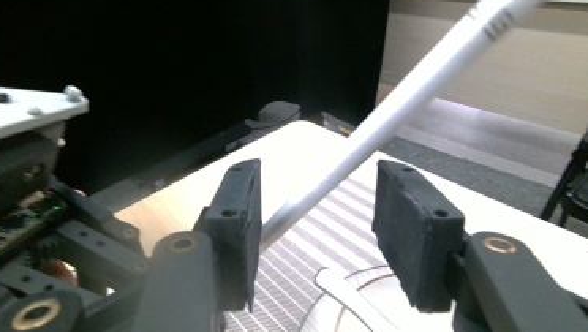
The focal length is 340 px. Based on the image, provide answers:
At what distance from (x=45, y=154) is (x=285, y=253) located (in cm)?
27.5

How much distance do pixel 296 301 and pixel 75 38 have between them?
3.744 feet

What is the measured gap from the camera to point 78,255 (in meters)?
0.160

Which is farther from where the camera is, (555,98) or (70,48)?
(555,98)

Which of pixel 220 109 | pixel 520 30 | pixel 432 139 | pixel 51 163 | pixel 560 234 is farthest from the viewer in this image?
pixel 432 139

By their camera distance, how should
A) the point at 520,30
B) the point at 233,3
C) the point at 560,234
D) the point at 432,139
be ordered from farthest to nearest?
the point at 432,139 → the point at 233,3 → the point at 520,30 → the point at 560,234

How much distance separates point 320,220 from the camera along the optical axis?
0.413 m

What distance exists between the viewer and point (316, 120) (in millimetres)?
1723

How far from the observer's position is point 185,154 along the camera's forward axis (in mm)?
1544

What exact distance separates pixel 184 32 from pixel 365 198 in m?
1.158

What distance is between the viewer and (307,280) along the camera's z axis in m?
0.346

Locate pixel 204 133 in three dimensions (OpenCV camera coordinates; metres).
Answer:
(-0.414, -0.150, 1.583)

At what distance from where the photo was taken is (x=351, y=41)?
1.344m

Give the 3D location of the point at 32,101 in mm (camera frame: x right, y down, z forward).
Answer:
(-104, -26, 134)

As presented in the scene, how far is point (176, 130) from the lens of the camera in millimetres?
1464

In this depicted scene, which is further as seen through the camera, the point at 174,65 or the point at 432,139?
the point at 432,139

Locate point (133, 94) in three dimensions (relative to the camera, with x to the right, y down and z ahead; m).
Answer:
(-0.599, -0.268, 1.265)

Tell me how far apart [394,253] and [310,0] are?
148.1cm

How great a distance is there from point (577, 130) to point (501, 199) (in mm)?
353

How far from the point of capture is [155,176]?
1482 millimetres

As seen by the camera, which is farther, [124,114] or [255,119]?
[255,119]

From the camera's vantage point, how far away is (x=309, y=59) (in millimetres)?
1539

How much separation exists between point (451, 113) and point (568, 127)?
705mm
